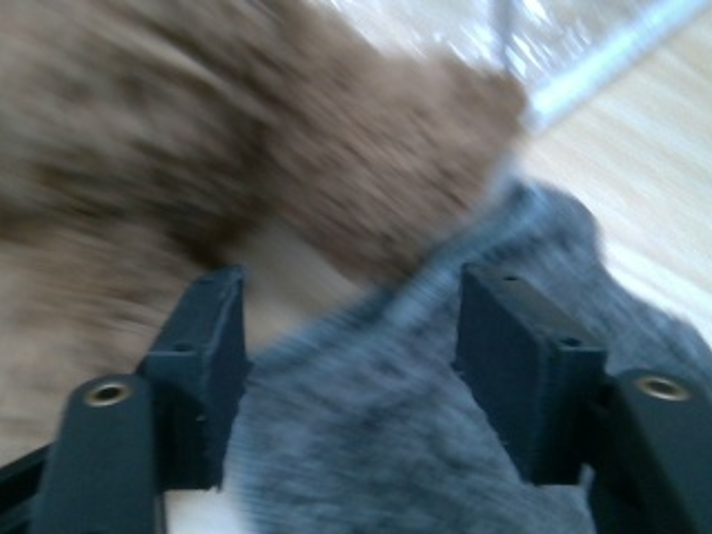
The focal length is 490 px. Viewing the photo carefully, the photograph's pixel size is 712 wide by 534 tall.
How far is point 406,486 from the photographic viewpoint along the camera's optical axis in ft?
0.539

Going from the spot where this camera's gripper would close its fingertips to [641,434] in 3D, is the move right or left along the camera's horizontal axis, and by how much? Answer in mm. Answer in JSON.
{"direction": "right", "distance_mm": 36}

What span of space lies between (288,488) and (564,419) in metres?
0.114

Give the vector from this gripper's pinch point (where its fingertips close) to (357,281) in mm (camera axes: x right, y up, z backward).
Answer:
(2, 1, -71)

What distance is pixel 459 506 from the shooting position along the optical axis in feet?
0.528

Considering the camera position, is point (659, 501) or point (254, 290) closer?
point (659, 501)

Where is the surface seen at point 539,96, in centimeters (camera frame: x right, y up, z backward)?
(8.1, 7.6, -22.4)

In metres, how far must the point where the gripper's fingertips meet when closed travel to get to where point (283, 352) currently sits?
0.071

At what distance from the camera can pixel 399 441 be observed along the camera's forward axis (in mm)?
167

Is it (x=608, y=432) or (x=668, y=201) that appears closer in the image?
(x=608, y=432)

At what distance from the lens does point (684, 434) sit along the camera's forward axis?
60mm

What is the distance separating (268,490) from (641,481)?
0.422 ft

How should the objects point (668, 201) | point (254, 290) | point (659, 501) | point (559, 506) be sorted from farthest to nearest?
point (668, 201) → point (254, 290) → point (559, 506) → point (659, 501)

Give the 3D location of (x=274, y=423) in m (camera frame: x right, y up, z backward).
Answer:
(-0.029, -0.055, -0.166)

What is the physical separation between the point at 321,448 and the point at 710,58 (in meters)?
0.245

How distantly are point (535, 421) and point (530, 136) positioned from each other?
0.169 m

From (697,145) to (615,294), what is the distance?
83 mm

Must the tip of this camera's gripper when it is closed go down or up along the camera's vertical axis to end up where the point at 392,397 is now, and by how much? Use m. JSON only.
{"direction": "down", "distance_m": 0.039}

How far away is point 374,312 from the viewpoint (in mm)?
179

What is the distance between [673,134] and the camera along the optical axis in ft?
0.721

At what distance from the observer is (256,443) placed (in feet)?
0.537

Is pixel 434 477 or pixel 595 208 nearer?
pixel 434 477

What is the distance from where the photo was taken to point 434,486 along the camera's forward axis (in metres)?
0.164

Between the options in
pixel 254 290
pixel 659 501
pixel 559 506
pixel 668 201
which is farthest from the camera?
pixel 668 201

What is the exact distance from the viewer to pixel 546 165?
0.211m

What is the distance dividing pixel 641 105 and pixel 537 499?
0.174 metres

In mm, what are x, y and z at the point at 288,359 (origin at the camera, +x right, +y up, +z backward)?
(-25, -33, -174)
